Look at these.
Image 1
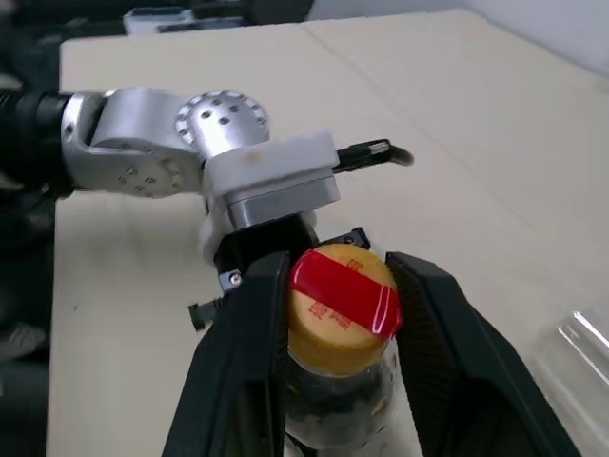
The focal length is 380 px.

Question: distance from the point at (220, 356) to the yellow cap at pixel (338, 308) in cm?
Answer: 2.9 centimeters

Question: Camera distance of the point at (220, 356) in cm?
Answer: 6.3 centimeters

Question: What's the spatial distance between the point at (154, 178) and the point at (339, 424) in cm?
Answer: 17.3 centimeters

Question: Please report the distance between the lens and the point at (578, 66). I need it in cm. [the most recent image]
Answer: 59.8 centimeters

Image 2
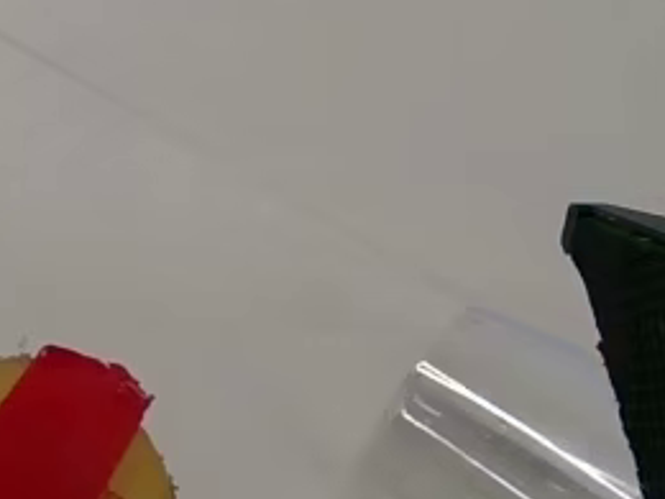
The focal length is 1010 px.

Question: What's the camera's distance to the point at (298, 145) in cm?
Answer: 41.2 centimeters

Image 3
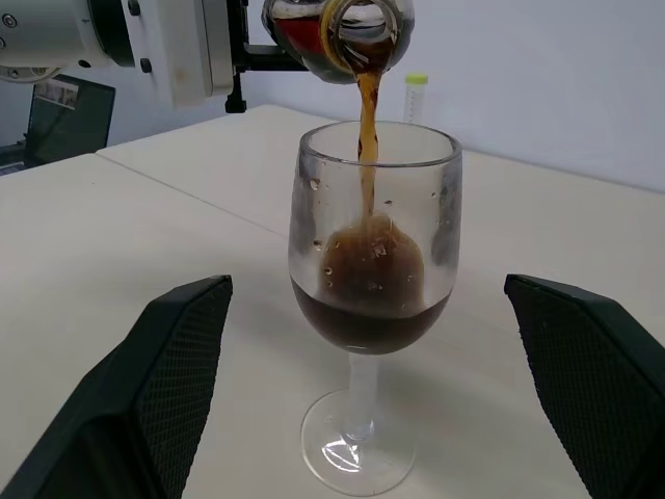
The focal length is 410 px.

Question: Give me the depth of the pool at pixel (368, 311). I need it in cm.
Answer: 15.8 centimeters

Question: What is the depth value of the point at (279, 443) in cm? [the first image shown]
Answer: 6.7 centimeters

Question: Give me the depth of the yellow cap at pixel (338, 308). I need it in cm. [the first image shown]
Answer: 8.1 centimeters

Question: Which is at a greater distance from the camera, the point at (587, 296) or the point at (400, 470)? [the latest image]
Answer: The point at (400, 470)

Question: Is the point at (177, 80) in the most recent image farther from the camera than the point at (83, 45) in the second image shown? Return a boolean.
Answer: False

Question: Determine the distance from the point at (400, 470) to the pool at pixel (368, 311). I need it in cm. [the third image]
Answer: 12.6 centimeters

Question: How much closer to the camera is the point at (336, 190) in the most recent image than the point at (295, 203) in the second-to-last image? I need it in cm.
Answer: 23.7 centimeters

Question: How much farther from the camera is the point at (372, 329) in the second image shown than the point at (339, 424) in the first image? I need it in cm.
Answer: 22.9 centimeters

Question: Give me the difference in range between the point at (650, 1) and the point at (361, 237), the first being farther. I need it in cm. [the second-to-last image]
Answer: 23.7 centimeters

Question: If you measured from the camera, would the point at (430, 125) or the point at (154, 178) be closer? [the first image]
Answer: The point at (154, 178)

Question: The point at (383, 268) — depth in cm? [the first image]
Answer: 8.9 centimeters

